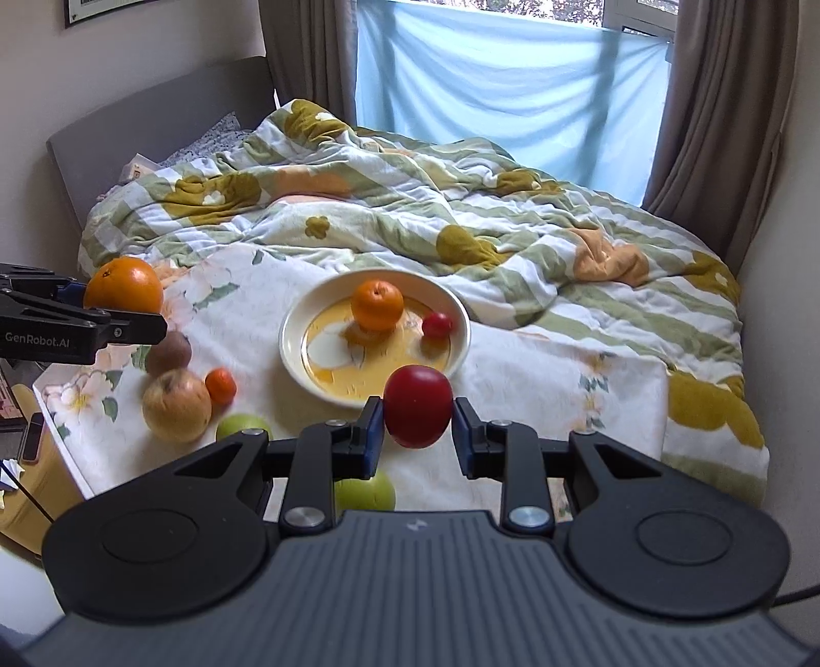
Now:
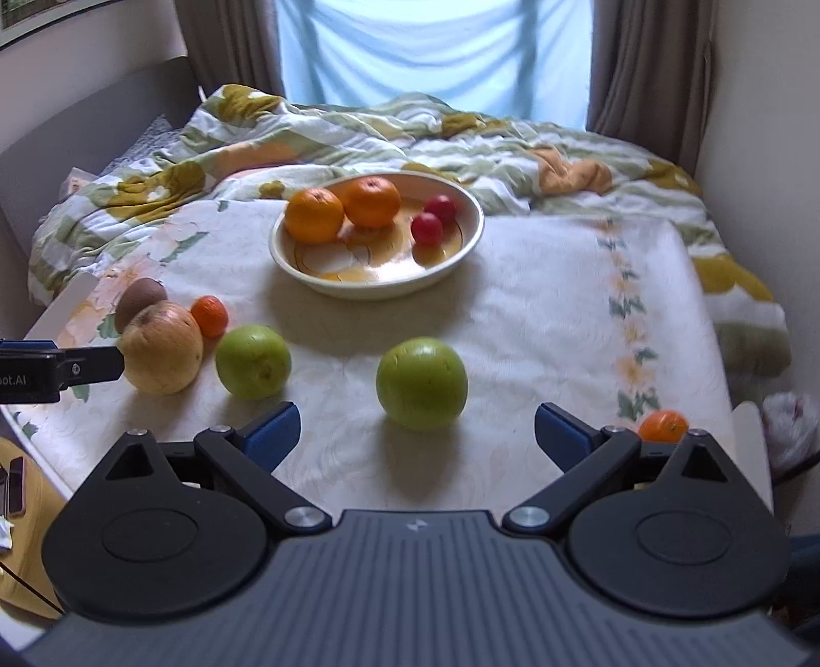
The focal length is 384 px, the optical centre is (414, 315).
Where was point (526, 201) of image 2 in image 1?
[554, 286]
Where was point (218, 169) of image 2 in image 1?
[274, 187]
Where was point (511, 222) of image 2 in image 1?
[504, 339]
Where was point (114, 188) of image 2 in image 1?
[172, 184]
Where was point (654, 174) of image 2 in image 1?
[694, 270]
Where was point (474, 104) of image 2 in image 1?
[537, 158]
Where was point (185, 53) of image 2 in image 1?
[263, 53]
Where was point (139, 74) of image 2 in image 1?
[214, 68]
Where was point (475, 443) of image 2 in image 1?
hidden
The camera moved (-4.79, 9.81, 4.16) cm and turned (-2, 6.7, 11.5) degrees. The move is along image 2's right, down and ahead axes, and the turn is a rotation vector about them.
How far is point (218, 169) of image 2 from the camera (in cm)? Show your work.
Match in image 1: (274, 187)
Lens distortion: too large to triangulate
Estimated depth ≈ 89.7 cm
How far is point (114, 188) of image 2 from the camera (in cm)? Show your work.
Match in image 1: (172, 184)
Lens distortion: too large to triangulate
Estimated depth ≈ 78.6 cm
